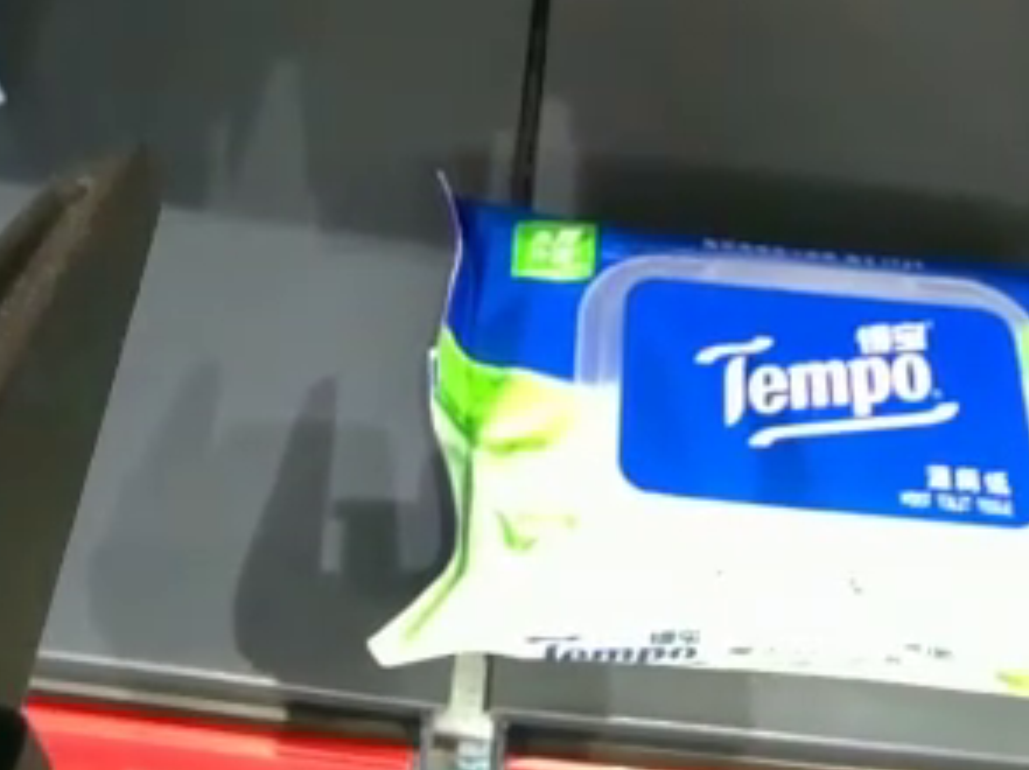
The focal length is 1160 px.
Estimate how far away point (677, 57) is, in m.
0.409
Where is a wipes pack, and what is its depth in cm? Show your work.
Location: (778, 449)
Opposite edges: (801, 669), (845, 255)
Apparent size = √((845 - 801)² + (669 - 255)²) = 416 px
True size ≈ 10.2 cm
Distance = focal length × true size / apparent size = 1160 × 10.2 / 416 = 28.4 cm
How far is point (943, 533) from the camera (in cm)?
25.9
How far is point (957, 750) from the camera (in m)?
0.286
